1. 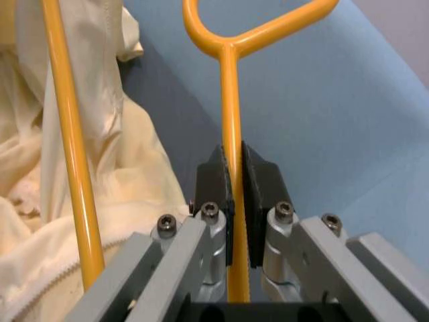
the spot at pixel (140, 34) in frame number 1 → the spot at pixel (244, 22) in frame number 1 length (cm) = 36
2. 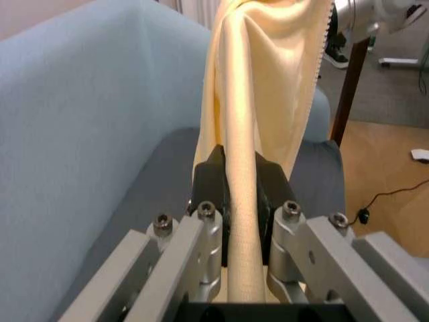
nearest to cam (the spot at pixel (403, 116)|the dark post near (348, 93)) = dark post near (348, 93)
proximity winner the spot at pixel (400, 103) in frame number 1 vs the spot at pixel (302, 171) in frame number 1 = spot at pixel (400, 103) in frame number 1
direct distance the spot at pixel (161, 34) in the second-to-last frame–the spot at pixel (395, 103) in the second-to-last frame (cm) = 62
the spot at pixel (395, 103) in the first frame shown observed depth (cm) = 45
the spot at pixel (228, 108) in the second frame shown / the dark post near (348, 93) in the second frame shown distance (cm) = 92
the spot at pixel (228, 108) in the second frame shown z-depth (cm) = 13
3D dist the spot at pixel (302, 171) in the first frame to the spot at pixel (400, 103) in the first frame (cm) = 22
